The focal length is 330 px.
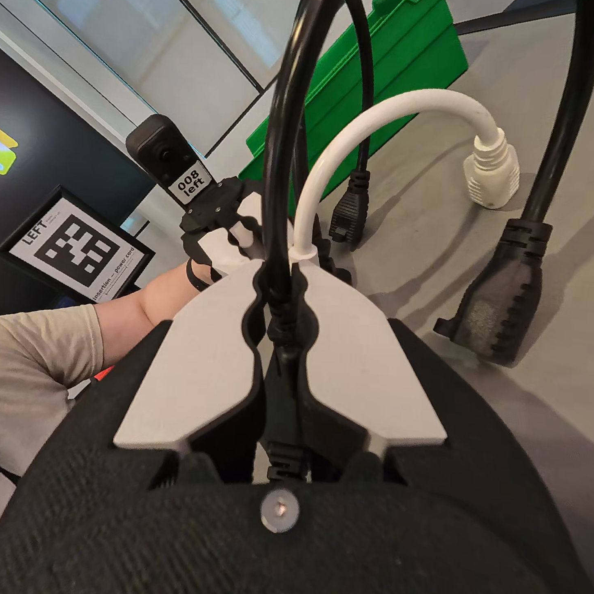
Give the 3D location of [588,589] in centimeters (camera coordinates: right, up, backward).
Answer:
(4.0, -4.0, -4.9)

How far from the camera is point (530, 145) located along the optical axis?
23.0 centimetres

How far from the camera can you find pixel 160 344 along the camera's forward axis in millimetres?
86

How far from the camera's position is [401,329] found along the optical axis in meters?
0.094

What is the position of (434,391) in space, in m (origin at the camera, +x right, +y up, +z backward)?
(0.031, -0.021, -0.076)

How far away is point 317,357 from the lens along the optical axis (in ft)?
0.276

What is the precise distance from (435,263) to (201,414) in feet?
0.663

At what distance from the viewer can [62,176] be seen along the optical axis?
131.9 centimetres

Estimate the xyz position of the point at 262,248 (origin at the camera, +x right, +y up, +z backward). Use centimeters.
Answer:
(-3.5, 4.9, -31.9)

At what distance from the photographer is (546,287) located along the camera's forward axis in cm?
16.9

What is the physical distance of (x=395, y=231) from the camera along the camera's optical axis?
28.2cm

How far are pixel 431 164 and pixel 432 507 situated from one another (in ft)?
1.021

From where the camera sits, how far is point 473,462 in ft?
0.207

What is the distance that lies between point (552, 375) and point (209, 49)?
3033 mm

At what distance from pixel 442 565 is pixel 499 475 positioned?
2.2 cm

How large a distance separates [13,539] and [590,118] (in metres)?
0.315

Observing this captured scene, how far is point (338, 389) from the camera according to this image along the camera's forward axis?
0.076m
